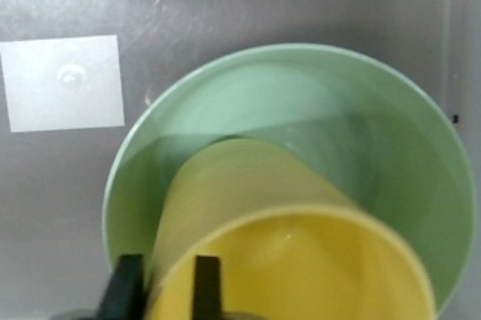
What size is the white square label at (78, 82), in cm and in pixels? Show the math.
Real span ≈ 4.5 cm
Edges: (5, 87), (121, 80)
Apparent span = √((121 − 5)² + (87 − 80)²) = 116 px
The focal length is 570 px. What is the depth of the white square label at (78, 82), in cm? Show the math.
Depth = focal length × real span ÷ apparent span = 570 × 4.5 ÷ 116 = 22.1 cm
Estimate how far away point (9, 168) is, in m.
0.226
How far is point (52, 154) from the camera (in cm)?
22.5
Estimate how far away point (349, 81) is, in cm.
20.4
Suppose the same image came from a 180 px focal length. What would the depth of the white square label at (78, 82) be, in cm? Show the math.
Depth = focal length × real span ÷ apparent span = 180 × 4.5 ÷ 116 = 7.0 cm
